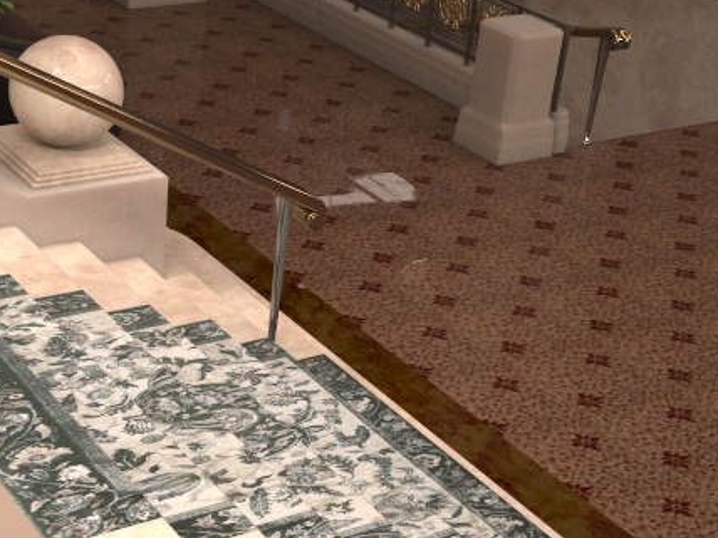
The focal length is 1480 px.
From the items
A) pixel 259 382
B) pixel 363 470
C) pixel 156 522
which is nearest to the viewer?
pixel 156 522

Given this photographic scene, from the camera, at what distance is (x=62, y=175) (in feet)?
20.8

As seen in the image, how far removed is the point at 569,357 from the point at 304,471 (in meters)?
2.52

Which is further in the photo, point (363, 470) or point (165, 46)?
point (165, 46)

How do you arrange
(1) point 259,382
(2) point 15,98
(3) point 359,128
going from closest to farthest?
1. (1) point 259,382
2. (2) point 15,98
3. (3) point 359,128

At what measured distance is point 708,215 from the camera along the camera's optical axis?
8.97m

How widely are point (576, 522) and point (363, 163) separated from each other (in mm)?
3763

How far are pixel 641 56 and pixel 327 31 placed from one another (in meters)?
4.34

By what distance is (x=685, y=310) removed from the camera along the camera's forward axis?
25.4ft

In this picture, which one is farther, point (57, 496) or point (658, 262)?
point (658, 262)

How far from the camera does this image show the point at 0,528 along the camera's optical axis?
150 inches

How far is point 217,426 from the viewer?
490cm

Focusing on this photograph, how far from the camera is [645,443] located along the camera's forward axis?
21.3ft

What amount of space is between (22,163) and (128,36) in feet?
15.7

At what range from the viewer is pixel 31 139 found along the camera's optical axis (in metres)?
6.62

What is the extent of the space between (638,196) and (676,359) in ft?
6.80

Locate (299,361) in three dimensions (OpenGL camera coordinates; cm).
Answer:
(-26, -41, -651)

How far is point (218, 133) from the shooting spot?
938 cm

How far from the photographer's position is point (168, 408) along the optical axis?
497 cm

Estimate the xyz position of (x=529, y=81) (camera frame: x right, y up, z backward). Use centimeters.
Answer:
(103, 113, -924)

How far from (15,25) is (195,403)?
5.19m

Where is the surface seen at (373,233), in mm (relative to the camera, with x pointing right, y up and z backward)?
(74, 190, -8216)
